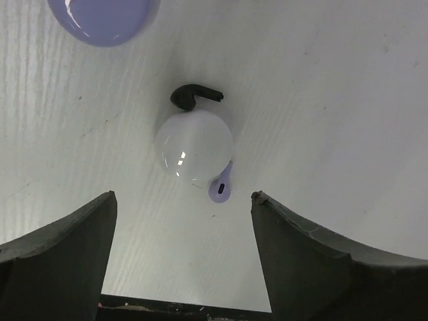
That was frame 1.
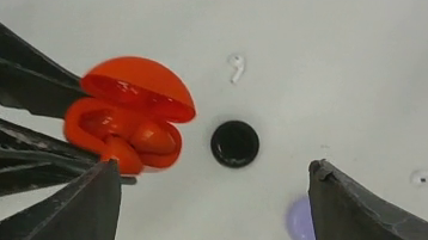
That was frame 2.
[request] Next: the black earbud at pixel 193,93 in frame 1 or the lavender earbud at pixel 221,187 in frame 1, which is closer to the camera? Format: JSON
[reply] {"value": "black earbud"}
